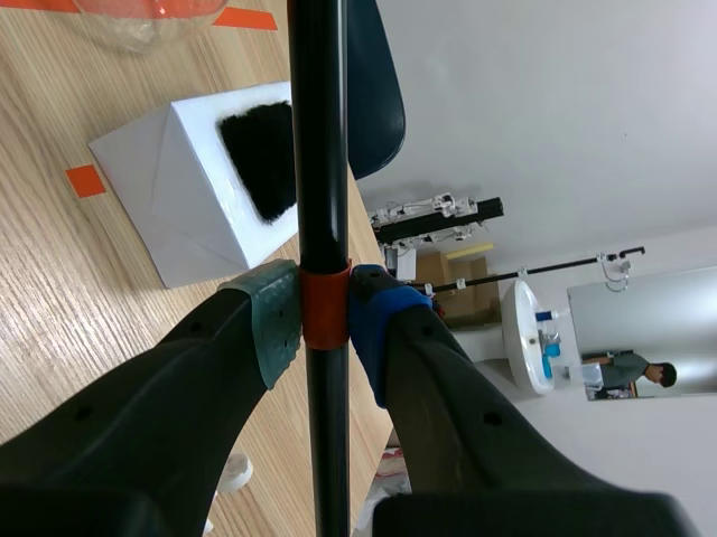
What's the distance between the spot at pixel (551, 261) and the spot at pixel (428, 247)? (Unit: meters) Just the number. 0.7
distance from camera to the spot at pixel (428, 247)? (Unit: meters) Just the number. 2.3
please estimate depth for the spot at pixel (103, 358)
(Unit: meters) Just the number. 0.3
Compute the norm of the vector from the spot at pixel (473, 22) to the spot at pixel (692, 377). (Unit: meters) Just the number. 1.9
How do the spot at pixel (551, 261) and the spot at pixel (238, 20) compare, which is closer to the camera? spot at pixel (238, 20)
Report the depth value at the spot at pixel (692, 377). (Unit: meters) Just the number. 2.0
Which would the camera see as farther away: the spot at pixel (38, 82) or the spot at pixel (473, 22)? spot at pixel (473, 22)
